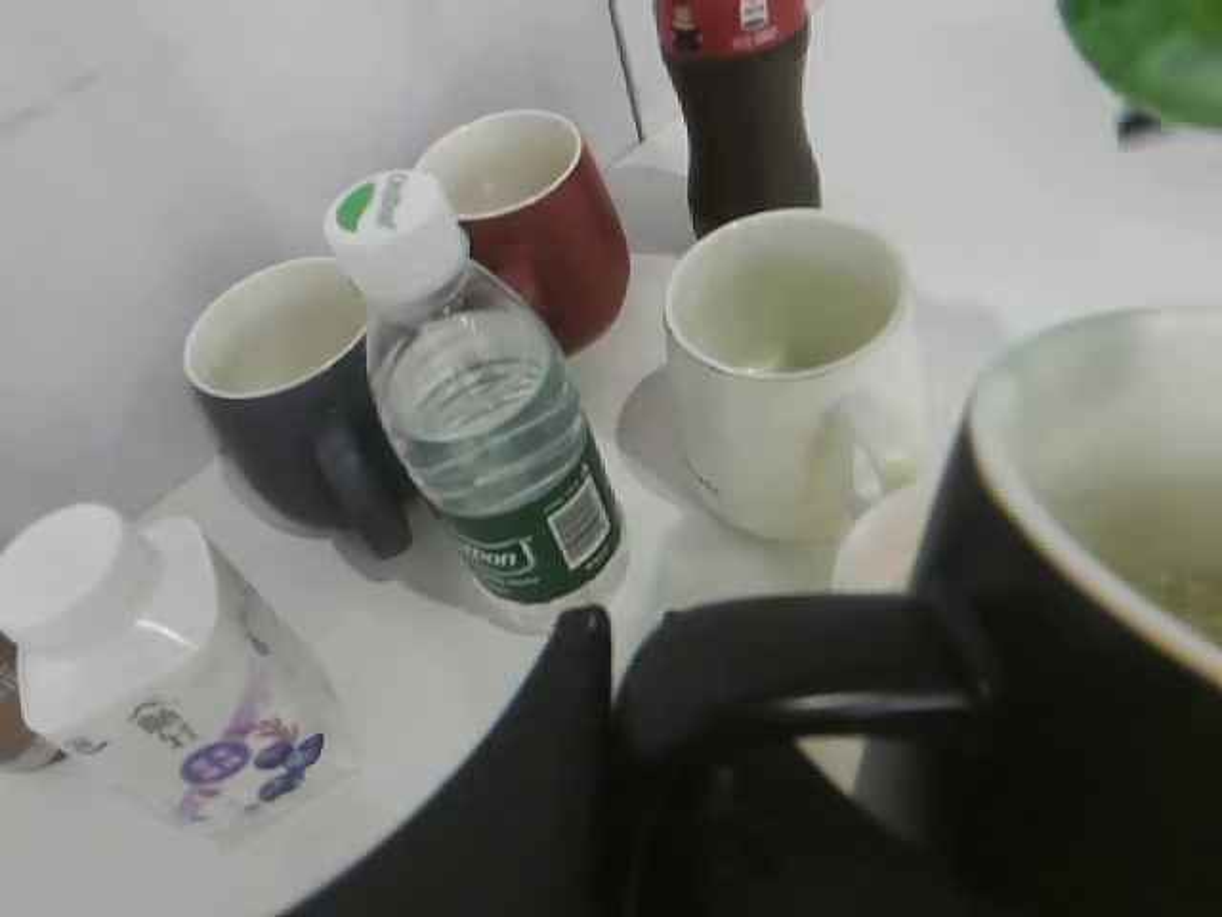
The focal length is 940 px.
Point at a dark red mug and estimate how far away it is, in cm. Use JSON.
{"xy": [537, 218], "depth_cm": 39.3}
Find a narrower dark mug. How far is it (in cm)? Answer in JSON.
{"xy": [289, 392], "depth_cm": 33.5}
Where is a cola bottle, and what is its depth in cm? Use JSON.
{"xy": [745, 106], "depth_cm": 38.6}
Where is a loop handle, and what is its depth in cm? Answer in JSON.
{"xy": [802, 660], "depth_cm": 8.0}
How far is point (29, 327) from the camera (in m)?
0.37
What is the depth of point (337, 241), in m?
0.23
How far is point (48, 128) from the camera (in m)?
0.34
